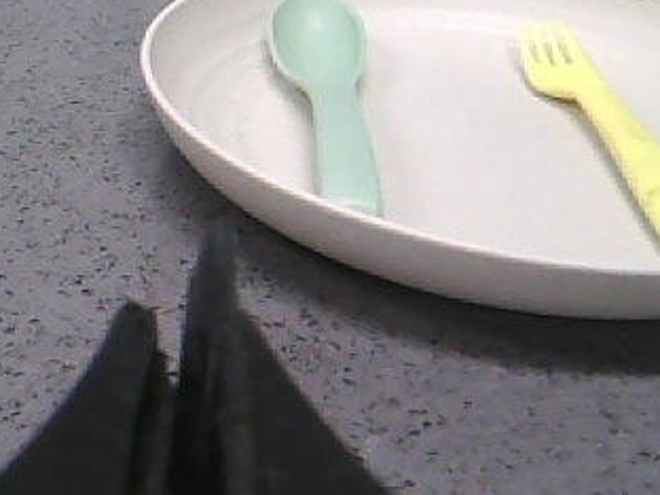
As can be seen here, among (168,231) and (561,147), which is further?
(561,147)

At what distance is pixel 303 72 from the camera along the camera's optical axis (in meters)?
0.354

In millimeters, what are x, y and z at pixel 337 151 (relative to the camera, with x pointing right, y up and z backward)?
(2, 28, -309)

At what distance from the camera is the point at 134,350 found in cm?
10.3

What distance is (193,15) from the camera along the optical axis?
357 millimetres

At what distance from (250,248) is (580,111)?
156mm

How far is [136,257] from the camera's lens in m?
0.270

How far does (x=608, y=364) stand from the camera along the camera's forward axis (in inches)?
10.12

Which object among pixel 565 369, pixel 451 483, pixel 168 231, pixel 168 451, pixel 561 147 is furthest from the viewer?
pixel 561 147

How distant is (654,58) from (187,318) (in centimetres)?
32.4

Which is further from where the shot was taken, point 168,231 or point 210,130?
point 210,130

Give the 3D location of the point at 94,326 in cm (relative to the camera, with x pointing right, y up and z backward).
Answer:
(-5.6, -1.9, -24.3)

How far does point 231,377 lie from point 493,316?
18.0 cm

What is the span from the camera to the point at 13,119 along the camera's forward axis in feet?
1.083

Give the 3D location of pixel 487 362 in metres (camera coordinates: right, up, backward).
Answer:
(0.036, -0.026, -0.251)

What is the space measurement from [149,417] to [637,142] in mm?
271

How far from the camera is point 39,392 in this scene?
0.726 feet

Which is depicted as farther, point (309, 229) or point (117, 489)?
point (309, 229)

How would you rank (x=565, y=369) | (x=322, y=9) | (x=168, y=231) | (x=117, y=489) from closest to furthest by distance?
(x=117, y=489), (x=565, y=369), (x=168, y=231), (x=322, y=9)

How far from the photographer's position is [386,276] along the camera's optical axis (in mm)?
261

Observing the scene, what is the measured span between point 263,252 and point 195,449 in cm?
17.6

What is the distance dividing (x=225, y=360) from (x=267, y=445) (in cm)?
1.7

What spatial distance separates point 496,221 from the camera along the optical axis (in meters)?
0.309
